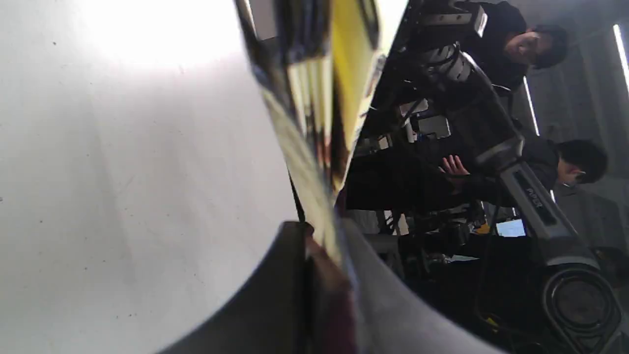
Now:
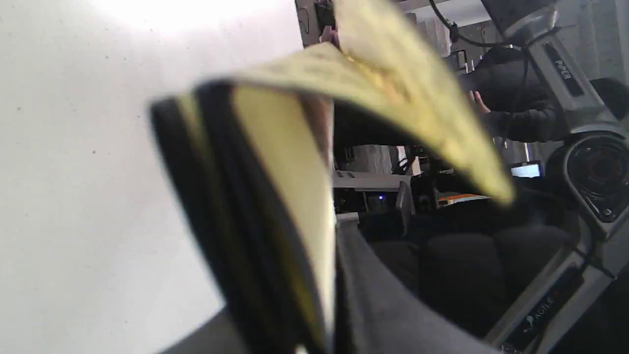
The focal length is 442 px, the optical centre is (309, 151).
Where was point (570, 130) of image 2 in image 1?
[546, 261]
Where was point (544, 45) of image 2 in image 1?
[514, 173]
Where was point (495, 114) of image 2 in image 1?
[475, 178]
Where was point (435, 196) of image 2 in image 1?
[423, 257]
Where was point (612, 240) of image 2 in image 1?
out of view
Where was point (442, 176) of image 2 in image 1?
[428, 238]
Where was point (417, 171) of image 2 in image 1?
[404, 230]
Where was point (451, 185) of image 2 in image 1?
[438, 247]
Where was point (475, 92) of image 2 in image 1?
[455, 156]
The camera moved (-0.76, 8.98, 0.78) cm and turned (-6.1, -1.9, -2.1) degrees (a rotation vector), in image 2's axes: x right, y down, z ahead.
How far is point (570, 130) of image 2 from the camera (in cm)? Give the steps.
Match in image 1: (546, 261)
Lens distortion: small
Without the rotation = (546, 261) rotated by (6.1, 1.9, 2.1) degrees = (556, 222)
Parallax in y = 222 - 130 = 92 px
Pixels from centre = 222 - 151 = 71 px
Depth = (focal length · move down - pixels from centre · move ahead) / parallax = (442 · 8.98 - 71 · 0.78) / 92 = (3969.16 - 55.38) / 92 = 3913.78 / 92 = 42.5 cm
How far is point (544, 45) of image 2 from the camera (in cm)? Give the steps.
Match in image 1: (514, 173)
Lens distortion: small
Without the rotation = (514, 173) rotated by (6.1, 1.9, 2.1) degrees = (532, 134)
Parallax in y = 134 - 45 = 89 px
Pixels from centre = 134 - 151 = -17 px
Depth = (focal length · move down - pixels from centre · move ahead) / parallax = (442 · 8.98 - (-17) · 0.78) / 89 = (3969.16 - (-13.26)) / 89 = 3982.42 / 89 = 44.7 cm
